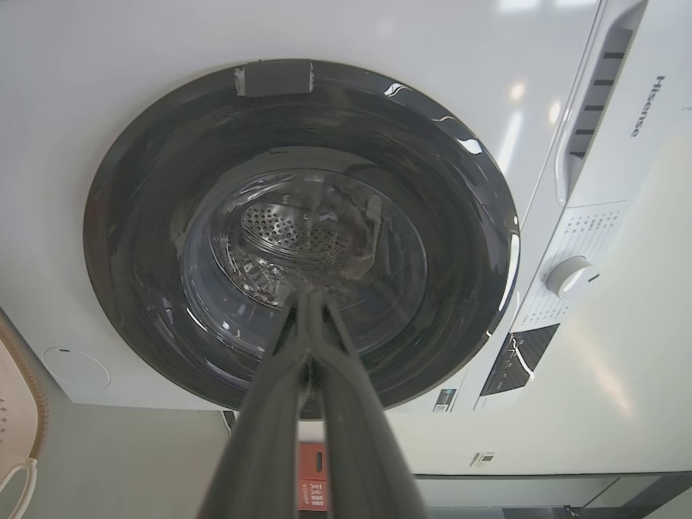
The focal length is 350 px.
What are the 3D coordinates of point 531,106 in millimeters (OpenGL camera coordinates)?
(163, 136, -321)

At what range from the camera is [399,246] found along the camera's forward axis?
16.68 inches

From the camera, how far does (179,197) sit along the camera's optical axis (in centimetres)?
34.8

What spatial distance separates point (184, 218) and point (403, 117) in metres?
0.247

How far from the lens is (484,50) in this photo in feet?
0.959

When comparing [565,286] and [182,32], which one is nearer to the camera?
[182,32]

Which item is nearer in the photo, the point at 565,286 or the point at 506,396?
the point at 565,286

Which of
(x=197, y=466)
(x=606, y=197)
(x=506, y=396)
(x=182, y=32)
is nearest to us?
(x=182, y=32)

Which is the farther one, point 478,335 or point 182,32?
point 478,335

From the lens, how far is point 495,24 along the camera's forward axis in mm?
282

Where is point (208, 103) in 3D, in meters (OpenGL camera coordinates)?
(-0.115, 0.131, -0.280)

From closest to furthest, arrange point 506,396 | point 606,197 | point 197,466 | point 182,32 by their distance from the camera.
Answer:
1. point 182,32
2. point 606,197
3. point 506,396
4. point 197,466

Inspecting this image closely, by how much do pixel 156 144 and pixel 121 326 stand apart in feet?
0.860

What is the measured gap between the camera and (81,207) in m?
0.366

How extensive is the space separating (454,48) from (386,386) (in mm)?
413

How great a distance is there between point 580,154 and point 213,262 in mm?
416

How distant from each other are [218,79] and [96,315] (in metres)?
0.391

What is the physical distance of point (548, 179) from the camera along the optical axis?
0.365 metres

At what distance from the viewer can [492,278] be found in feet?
1.330

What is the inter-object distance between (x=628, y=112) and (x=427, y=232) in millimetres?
206

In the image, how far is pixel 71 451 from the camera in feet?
2.008

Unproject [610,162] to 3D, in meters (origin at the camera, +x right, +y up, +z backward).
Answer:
(0.256, 0.095, -0.358)

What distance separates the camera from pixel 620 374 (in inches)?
30.66
